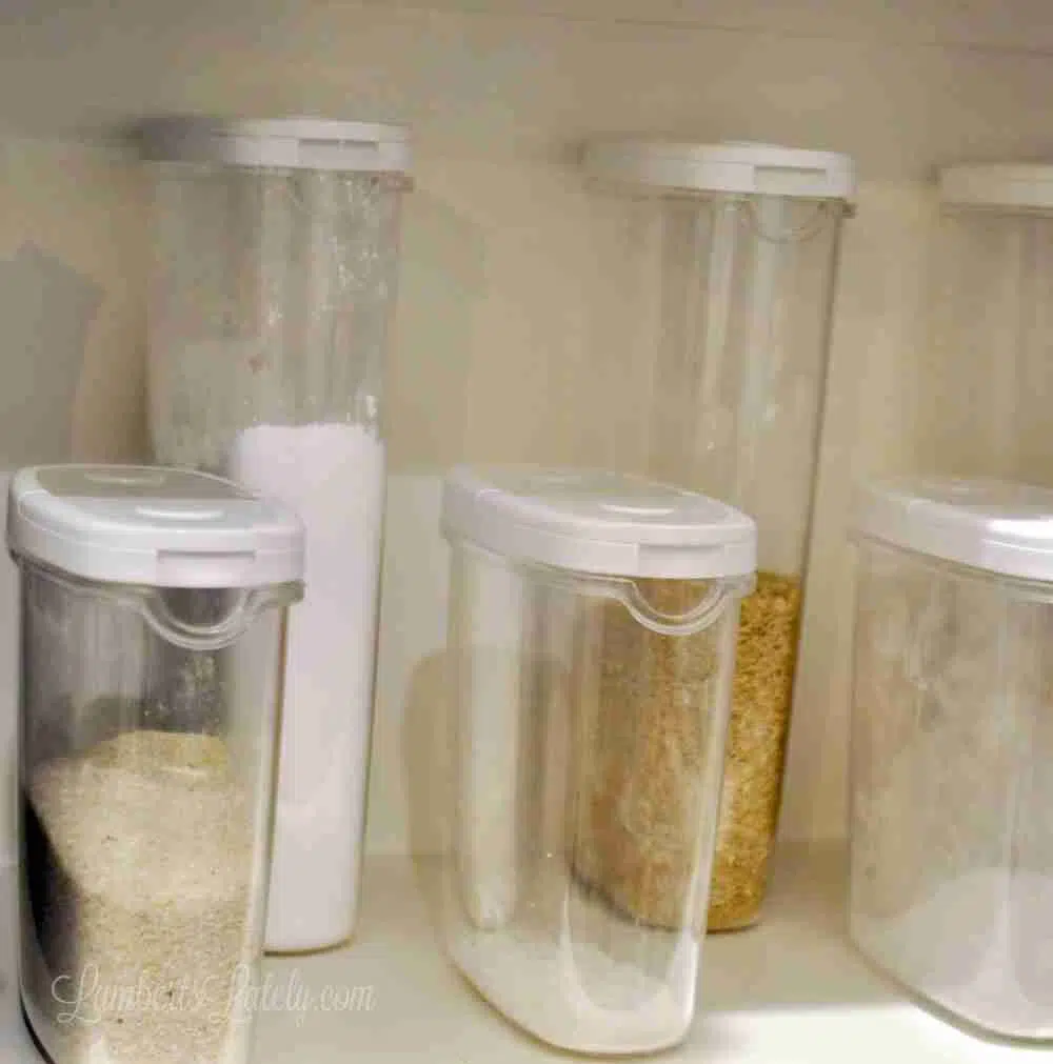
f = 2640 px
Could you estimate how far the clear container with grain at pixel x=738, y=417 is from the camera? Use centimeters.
95 centimeters
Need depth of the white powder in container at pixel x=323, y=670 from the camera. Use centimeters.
91 centimeters
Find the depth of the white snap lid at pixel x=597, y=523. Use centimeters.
83 centimeters
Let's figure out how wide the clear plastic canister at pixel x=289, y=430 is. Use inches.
3 inches
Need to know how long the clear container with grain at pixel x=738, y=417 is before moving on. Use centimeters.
28 centimeters
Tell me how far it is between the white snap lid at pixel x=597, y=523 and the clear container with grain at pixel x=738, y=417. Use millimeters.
142 millimeters
